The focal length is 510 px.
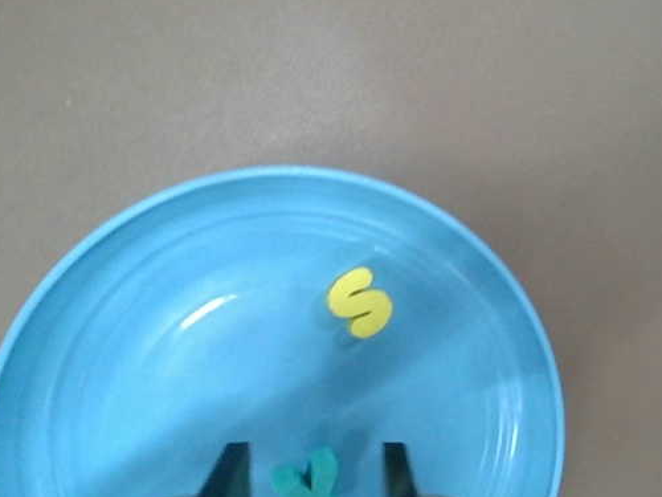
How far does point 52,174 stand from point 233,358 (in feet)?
0.30

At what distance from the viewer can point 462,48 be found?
0.654 feet

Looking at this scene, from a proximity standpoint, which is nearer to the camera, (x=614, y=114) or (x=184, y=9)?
(x=184, y=9)

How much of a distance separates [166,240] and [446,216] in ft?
0.32

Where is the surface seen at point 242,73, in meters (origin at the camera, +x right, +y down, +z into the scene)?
(-0.032, -0.063, 0.190)

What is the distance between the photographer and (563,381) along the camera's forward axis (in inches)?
8.21

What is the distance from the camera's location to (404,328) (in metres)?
0.19

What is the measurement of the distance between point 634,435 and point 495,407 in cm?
7.4

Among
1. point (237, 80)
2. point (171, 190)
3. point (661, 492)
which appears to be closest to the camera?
point (171, 190)

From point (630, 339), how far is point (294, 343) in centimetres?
14.3

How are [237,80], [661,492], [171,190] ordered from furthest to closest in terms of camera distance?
[661,492], [237,80], [171,190]

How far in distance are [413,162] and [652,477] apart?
173 millimetres

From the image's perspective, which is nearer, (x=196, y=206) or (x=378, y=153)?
(x=196, y=206)

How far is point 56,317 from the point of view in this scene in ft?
0.56

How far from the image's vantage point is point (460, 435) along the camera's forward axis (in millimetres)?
194

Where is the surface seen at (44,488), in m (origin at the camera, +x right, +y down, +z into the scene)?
(-0.097, 0.081, 0.171)

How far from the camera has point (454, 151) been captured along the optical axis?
200 millimetres

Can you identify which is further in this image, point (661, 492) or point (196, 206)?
point (661, 492)

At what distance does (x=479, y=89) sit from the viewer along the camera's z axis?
201 mm

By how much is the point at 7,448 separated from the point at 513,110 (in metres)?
0.22

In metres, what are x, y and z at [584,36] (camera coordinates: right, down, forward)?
(0.101, -0.085, 0.205)

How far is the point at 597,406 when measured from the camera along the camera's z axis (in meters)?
0.21

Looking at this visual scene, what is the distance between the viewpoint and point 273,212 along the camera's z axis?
18.0 centimetres
